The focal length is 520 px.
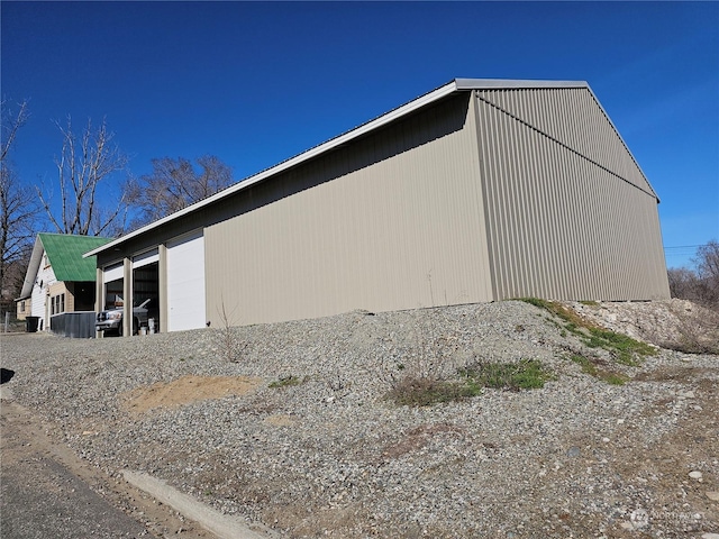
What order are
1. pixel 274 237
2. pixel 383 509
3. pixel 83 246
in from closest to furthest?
pixel 383 509, pixel 274 237, pixel 83 246

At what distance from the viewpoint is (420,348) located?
28.3 ft

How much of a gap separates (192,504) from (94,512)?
3.12 ft

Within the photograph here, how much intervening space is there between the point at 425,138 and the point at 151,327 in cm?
1576

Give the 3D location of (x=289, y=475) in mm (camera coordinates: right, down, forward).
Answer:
(-659, 1936, 4855)

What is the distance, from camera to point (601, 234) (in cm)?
1566

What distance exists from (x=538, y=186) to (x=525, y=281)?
2907 mm

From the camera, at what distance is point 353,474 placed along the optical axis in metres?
4.65

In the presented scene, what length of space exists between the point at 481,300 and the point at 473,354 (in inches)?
113

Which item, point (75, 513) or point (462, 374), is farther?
point (462, 374)

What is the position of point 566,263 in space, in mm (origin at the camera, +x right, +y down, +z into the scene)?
(5300, -158, 13219)

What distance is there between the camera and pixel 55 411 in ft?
28.3

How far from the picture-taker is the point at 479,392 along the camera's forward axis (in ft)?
21.3

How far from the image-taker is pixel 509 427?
204 inches

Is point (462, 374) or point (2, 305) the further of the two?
point (2, 305)

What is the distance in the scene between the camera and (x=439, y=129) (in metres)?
11.6

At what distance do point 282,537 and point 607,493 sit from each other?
7.71ft

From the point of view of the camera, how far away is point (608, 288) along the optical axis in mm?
15148

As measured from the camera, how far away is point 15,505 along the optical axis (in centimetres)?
481

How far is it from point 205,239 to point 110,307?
11445 millimetres

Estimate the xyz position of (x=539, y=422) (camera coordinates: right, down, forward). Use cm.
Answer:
(182, 155, 521)

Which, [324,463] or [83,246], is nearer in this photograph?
[324,463]

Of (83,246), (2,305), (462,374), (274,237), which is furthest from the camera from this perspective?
(2,305)
